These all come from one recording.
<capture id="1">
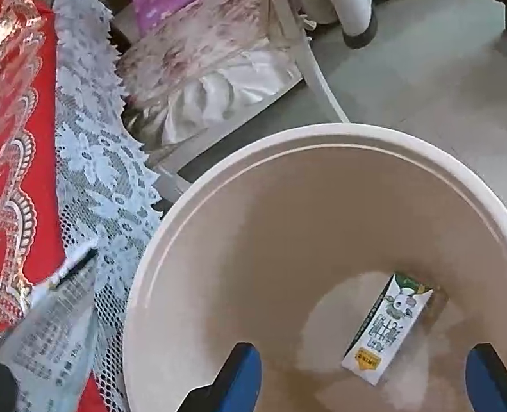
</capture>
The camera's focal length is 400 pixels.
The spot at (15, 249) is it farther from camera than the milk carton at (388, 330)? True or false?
False

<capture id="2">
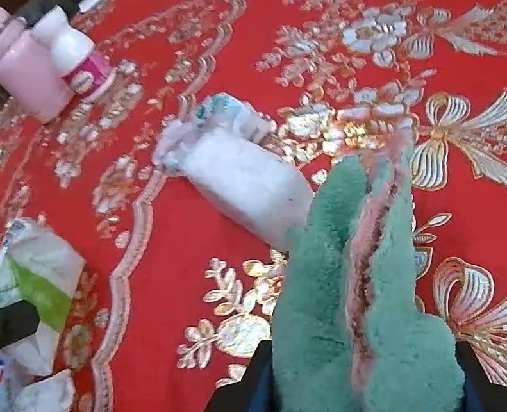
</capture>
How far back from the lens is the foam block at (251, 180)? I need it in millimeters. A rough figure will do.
Looks like 164 mm.

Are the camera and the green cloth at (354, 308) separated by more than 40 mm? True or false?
True

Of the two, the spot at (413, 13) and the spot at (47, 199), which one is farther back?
It's the spot at (47, 199).

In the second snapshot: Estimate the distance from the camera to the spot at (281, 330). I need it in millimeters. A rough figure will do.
Approximately 108 mm.

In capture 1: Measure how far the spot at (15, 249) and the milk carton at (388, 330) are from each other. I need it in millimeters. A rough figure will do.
Somewhere around 368 mm.

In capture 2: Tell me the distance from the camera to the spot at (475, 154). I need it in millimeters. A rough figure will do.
Depth: 166 mm.

